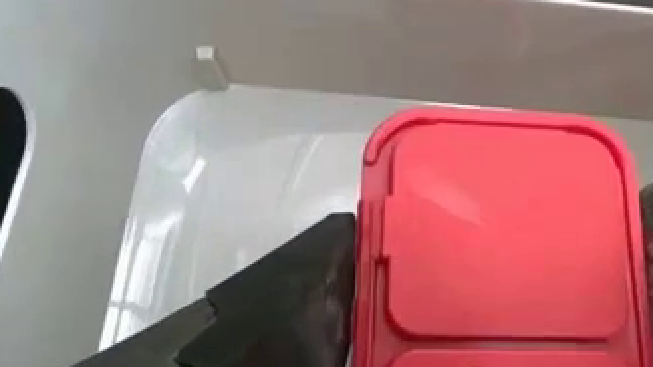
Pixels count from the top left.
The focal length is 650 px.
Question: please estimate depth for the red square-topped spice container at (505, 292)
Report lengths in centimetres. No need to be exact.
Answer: 9 cm

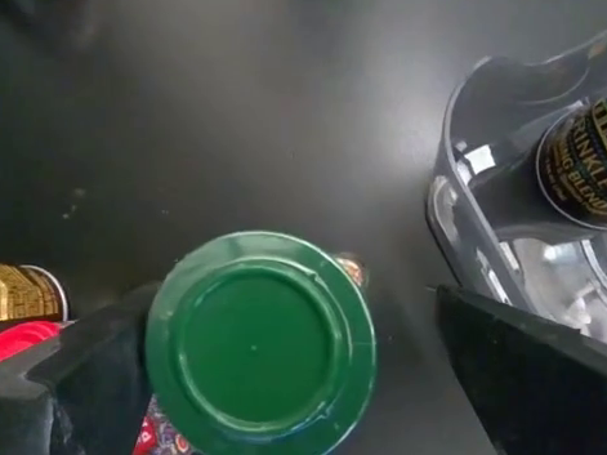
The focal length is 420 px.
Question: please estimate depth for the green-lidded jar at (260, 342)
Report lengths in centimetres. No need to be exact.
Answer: 8 cm

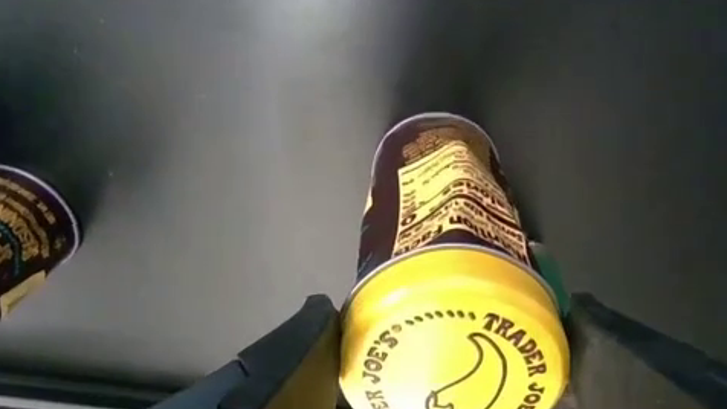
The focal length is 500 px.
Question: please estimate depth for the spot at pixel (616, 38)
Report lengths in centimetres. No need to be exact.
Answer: 17 cm

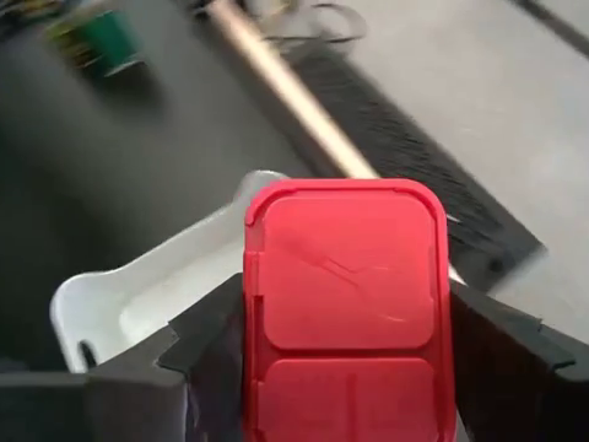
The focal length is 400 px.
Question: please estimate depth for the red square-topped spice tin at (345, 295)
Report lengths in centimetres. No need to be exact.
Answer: 9 cm

